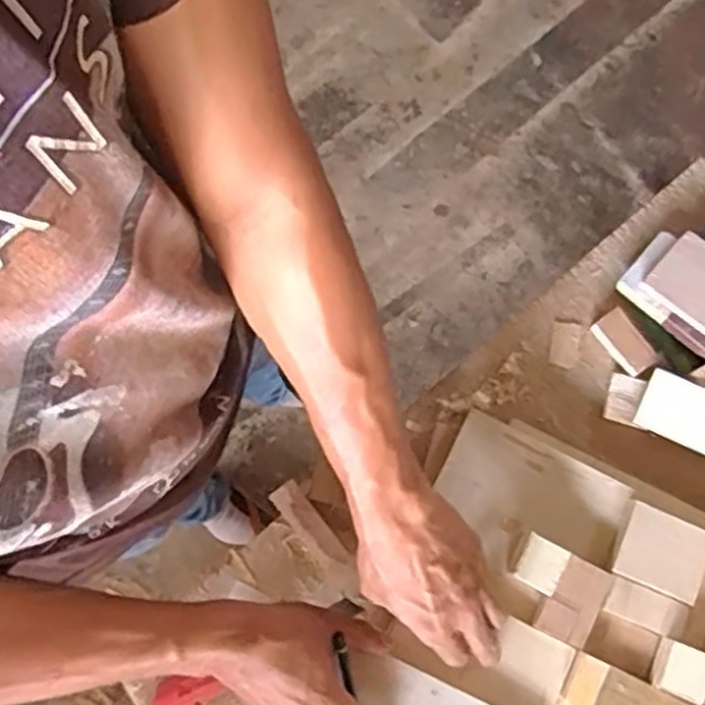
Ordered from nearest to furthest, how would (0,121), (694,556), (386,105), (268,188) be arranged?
(0,121)
(268,188)
(694,556)
(386,105)

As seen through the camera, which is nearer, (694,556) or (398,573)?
(398,573)

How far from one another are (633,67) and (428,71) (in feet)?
1.418

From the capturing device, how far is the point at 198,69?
299 mm

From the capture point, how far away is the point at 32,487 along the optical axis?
0.342m

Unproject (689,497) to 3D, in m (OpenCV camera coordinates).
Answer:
(0.293, 0.126, 0.626)

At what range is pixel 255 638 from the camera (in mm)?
490

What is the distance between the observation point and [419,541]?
47.8 centimetres

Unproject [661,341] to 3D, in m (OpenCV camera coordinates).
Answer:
(0.272, -0.010, 0.639)

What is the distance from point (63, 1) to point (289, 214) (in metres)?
0.158

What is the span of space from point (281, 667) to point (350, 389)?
20.5cm

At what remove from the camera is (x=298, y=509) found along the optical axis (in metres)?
0.630

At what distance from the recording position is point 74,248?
26.8 centimetres

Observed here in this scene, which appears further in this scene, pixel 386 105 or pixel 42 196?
pixel 386 105

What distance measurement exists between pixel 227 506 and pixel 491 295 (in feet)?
2.100

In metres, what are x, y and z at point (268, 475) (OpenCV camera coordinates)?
(-0.160, 0.237, 1.425)

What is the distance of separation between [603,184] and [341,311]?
1.237 m

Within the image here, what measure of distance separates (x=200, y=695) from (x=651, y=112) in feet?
4.616

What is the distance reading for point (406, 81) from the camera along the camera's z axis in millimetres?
1533

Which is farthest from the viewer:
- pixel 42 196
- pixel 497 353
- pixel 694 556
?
pixel 497 353

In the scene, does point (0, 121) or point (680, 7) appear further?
point (680, 7)

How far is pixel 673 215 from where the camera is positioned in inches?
26.59

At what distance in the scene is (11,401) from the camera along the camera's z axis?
1.037 feet
